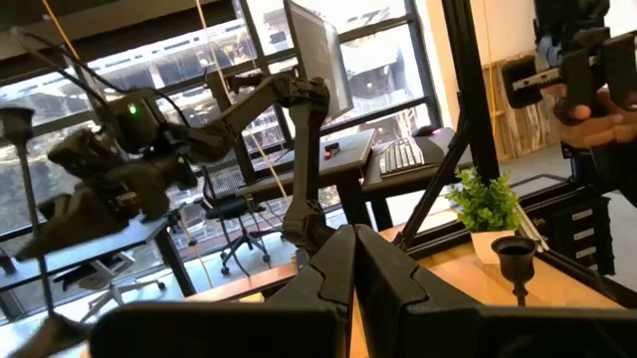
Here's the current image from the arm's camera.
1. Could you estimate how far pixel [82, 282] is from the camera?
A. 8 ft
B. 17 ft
A.
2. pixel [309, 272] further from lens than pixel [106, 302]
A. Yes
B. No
B.
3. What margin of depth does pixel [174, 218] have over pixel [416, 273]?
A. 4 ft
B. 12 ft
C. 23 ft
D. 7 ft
D.
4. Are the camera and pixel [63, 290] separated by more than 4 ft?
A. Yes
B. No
A.
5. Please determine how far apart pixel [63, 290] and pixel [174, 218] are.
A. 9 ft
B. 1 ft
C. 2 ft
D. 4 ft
D.
